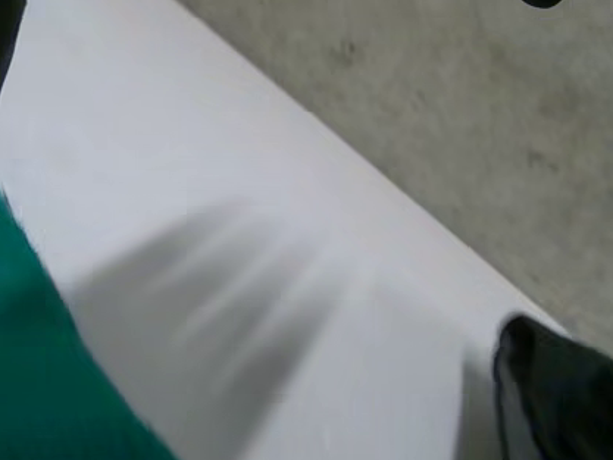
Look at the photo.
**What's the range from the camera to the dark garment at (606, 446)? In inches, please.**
9.7 inches.

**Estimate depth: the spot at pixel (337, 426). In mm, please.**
263 millimetres.

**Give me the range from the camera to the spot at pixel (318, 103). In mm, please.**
591 millimetres.

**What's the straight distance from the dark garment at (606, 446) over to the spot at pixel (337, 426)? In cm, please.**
10.8 centimetres.

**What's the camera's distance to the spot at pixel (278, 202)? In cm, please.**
38.9 centimetres.

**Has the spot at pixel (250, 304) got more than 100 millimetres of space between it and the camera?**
Yes.

